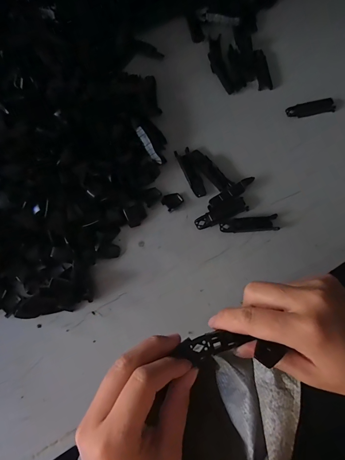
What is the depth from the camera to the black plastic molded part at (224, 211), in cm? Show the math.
Edges: (195, 225), (244, 202)
True size across the view ≈ 6.2 cm
Size in pixels = √((244 - 195)² + (225 - 202)²) = 54 px
Focal length ≈ 280 px
Depth = focal length · true size / size in pixels = 280 · 6.2 / 54 = 32.1 cm
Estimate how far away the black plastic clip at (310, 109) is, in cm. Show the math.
Edges: (285, 113), (335, 104)
True size across the view ≈ 6.5 cm
Size in pixels = √((335 - 285)² + (113 - 104)²) = 51 px
Depth = focal length · true size / size in pixels = 280 · 6.5 / 51 = 35.7 cm
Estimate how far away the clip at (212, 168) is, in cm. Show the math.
Edges: (191, 151), (227, 188)
True size across the view ≈ 6.2 cm
Size in pixels = √((227 - 191)² + (188 - 151)²) = 52 px
Depth = focal length · true size / size in pixels = 280 · 6.2 / 52 = 33.4 cm
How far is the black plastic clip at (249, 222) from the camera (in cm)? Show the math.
Edges: (219, 224), (276, 218)
True size across the view ≈ 6.4 cm
Size in pixels = √((276 - 219)² + (224 - 218)²) = 57 px
Depth = focal length · true size / size in pixels = 280 · 6.4 / 57 = 31.4 cm
